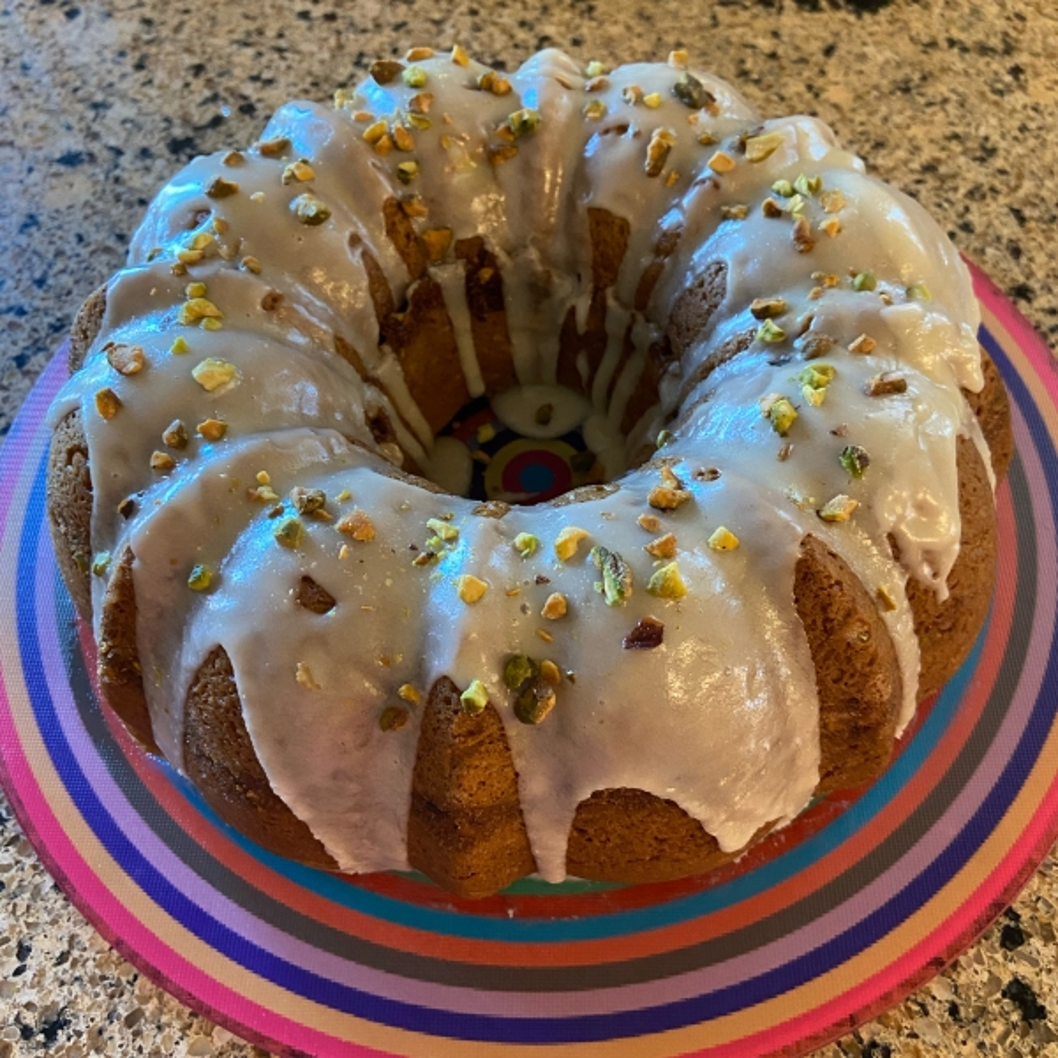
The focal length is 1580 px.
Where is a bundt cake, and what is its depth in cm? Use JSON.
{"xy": [563, 603], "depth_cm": 37.6}
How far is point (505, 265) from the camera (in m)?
0.473
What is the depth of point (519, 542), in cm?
39.0
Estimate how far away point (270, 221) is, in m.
0.442
